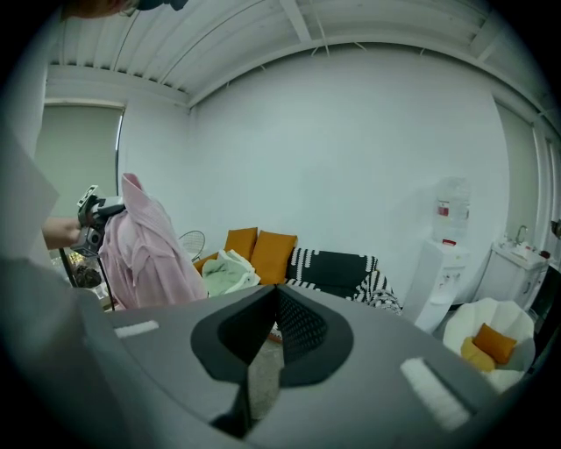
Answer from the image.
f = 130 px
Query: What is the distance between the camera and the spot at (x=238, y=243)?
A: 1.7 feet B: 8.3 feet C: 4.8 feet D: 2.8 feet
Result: C
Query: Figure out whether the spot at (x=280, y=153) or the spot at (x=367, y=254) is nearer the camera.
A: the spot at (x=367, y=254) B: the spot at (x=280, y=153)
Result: A
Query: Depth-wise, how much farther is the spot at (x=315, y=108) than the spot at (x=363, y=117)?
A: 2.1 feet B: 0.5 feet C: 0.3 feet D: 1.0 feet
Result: B
